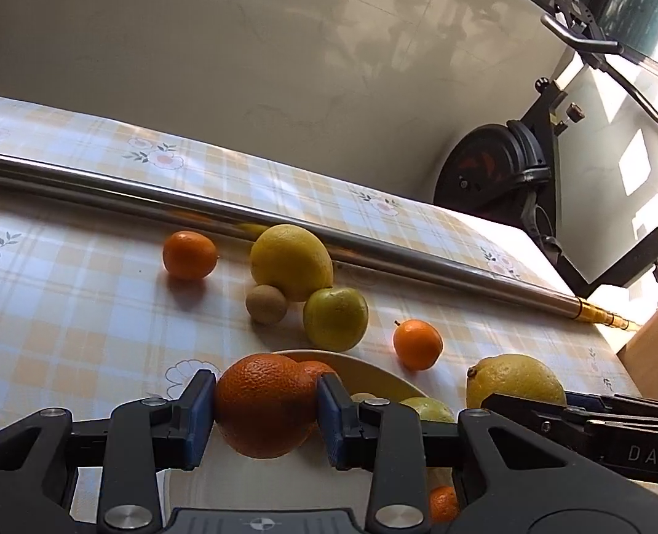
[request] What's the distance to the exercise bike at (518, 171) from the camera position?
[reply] About 49.8 inches.
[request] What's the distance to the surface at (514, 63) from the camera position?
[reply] About 59.2 inches.
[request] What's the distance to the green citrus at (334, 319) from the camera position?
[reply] About 12.1 inches.
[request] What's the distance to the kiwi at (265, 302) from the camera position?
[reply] About 12.3 inches.
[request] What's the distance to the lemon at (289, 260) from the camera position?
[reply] About 12.8 inches.
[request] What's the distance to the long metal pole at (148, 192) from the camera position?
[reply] About 13.5 inches.
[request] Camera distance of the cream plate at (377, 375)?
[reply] About 11.6 inches.
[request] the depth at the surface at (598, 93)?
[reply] About 51.8 inches.
